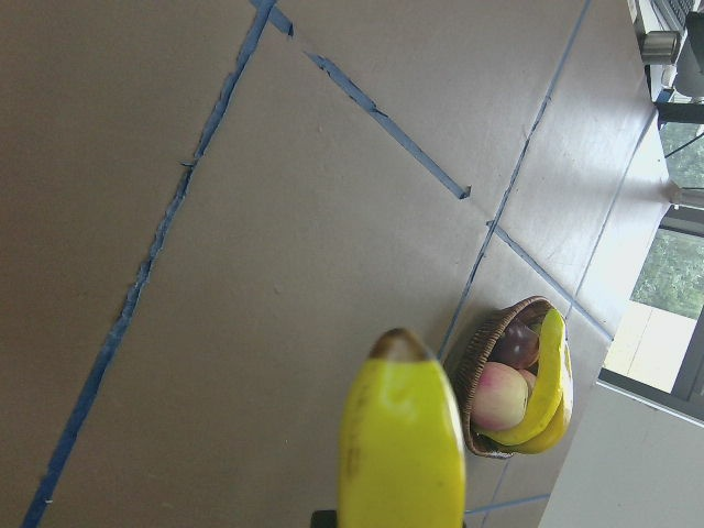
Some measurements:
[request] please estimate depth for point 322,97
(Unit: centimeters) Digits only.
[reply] 37.3
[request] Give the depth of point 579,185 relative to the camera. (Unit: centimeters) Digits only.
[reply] 78.8
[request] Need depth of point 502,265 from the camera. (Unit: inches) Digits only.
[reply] 26.3
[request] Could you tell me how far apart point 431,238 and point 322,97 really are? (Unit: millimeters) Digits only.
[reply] 209
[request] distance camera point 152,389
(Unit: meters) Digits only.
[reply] 0.335
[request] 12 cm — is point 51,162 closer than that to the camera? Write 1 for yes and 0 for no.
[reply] 0
